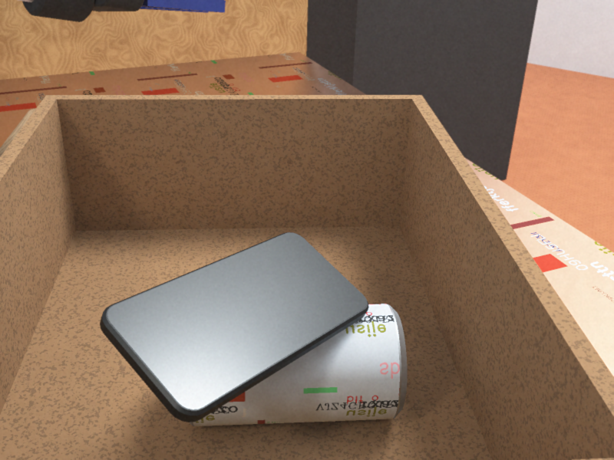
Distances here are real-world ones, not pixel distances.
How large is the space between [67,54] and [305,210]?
561 mm

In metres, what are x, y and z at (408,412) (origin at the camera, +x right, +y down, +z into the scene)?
(0.061, 0.110, 0.430)

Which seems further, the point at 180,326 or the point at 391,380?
the point at 391,380

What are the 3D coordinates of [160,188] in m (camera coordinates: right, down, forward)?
(-0.123, -0.035, 0.599)

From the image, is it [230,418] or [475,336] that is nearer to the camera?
[230,418]

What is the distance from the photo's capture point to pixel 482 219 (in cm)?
40.9

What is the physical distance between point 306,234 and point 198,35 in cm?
56.6

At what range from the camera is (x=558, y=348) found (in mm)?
311

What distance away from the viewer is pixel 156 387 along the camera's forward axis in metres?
0.31

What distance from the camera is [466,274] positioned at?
441 millimetres

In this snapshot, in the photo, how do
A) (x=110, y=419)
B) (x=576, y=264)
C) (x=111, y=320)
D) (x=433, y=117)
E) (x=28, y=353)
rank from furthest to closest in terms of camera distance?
(x=576, y=264)
(x=433, y=117)
(x=28, y=353)
(x=110, y=419)
(x=111, y=320)

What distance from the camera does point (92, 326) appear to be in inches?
19.49

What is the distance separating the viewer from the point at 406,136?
59.3 cm

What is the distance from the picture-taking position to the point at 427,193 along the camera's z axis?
0.53 meters

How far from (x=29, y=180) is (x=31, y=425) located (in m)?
0.16

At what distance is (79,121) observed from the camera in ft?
1.85

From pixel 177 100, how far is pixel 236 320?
26.6 cm
